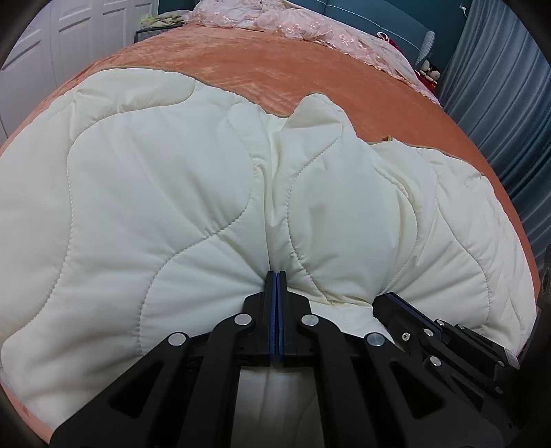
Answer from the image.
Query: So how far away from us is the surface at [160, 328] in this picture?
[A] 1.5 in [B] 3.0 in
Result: B
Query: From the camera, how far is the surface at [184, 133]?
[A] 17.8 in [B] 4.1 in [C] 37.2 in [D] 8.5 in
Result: B
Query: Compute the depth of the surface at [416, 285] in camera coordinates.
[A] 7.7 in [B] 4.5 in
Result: B
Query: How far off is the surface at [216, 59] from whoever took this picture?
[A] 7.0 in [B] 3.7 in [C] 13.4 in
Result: C
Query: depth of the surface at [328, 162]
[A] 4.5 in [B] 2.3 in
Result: A
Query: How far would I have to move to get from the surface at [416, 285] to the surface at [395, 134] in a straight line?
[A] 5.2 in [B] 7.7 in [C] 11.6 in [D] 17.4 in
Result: C
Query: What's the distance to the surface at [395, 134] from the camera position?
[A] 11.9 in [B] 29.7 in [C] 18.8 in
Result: A
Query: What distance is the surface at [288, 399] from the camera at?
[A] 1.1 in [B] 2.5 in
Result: B
